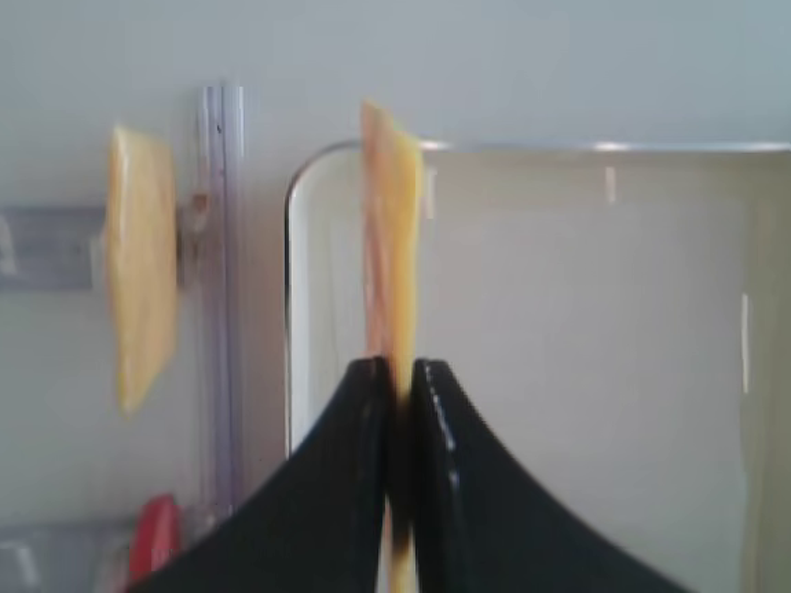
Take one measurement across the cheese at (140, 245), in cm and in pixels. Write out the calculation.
True size ≈ 8.1 cm
Edges: (139, 133), (143, 399)
Size in the image = √((143 - 139)² + (399 - 133)²) = 266 px
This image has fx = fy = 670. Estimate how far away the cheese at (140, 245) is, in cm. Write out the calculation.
Distance = focal length × true size / size in the image = 670 × 8.1 / 266 = 20.4 cm
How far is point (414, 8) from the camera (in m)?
0.29
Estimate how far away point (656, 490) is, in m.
0.34
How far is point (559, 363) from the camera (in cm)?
32.0
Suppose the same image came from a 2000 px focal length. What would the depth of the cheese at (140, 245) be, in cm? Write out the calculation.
Distance = focal length × true size / size in the image = 2000 × 8.1 / 266 = 60.9 cm
